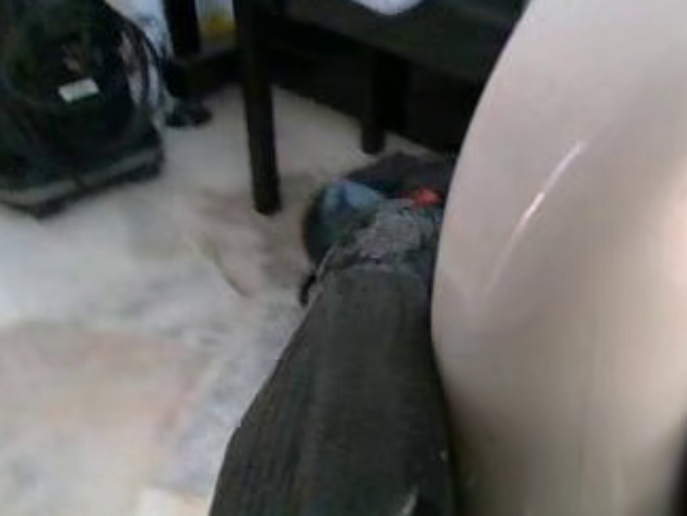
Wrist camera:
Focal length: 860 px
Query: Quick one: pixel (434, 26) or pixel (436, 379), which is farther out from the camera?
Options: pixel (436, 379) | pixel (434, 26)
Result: pixel (434, 26)
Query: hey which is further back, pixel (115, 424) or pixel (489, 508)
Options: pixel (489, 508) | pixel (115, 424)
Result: pixel (115, 424)
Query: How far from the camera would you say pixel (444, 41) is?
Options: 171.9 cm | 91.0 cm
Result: 91.0 cm
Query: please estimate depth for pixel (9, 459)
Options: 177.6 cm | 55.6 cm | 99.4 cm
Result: 99.4 cm
